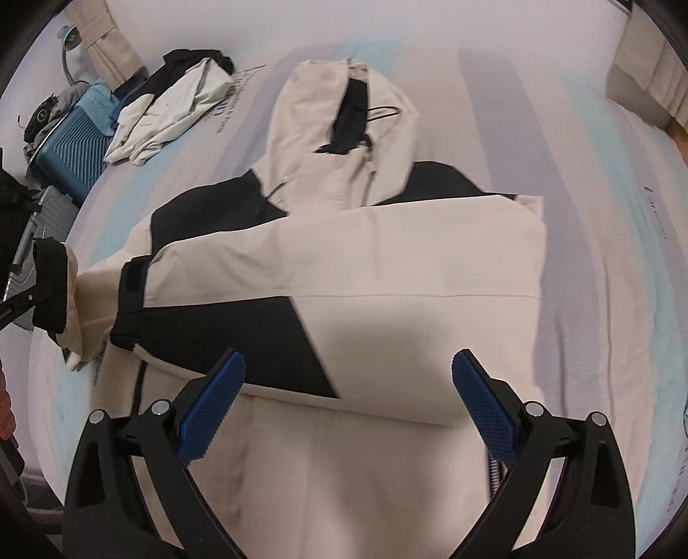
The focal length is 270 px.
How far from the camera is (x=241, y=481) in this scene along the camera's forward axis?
0.573 feet

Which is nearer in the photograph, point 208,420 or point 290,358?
point 208,420

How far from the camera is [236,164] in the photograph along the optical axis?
1.208 ft

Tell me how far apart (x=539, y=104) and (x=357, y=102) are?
401 mm

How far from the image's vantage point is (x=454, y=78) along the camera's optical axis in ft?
1.30

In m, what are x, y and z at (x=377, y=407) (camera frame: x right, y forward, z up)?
(0.022, 0.201, -0.105)

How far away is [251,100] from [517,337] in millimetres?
614

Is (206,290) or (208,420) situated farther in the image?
(206,290)

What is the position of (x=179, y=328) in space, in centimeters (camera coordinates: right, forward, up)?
(-18.7, 23.9, -5.1)

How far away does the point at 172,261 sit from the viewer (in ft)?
0.86

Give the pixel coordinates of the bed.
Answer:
[602,267]

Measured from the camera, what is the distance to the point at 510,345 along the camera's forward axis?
20.5 centimetres

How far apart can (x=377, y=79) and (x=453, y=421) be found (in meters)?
0.46

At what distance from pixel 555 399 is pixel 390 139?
34.2 cm

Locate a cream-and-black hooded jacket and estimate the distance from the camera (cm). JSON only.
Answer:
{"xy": [366, 258], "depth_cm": 24.5}

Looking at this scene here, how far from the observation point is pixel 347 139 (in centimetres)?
32.4

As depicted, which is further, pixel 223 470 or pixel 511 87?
pixel 511 87

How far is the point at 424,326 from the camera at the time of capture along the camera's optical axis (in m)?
0.22

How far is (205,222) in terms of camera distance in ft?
0.96
